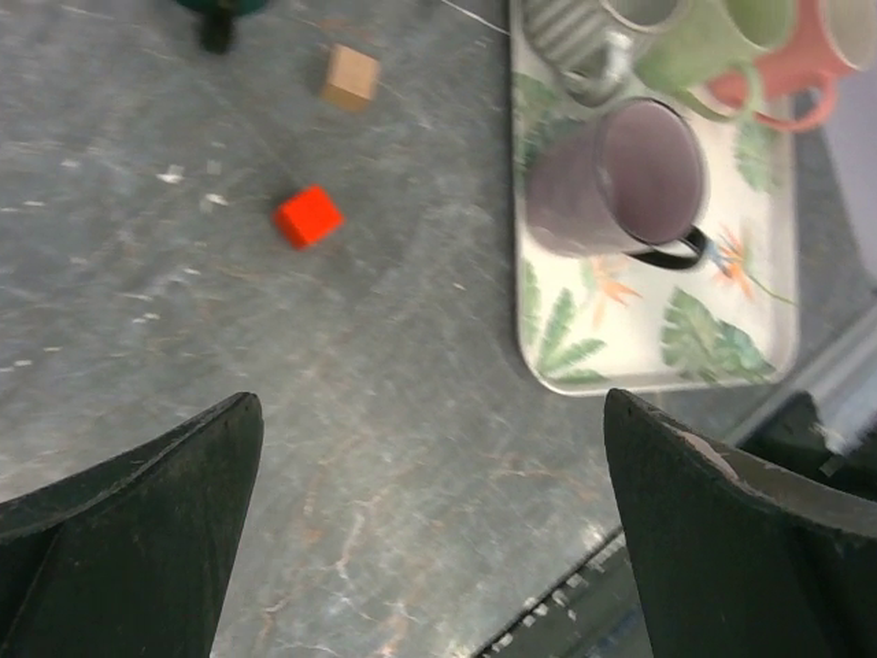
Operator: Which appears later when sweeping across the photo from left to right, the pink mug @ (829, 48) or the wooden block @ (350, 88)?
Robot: the pink mug
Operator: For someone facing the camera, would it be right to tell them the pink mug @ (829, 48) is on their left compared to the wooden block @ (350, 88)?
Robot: yes
